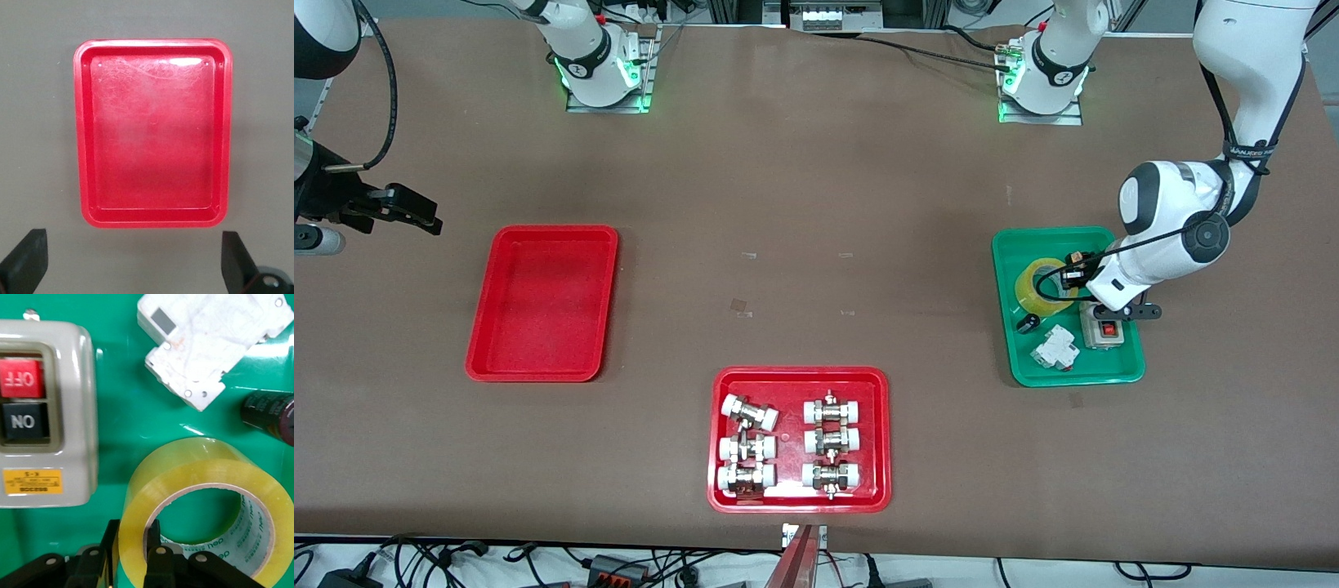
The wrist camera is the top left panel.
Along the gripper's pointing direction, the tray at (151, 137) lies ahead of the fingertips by 38 centimeters.
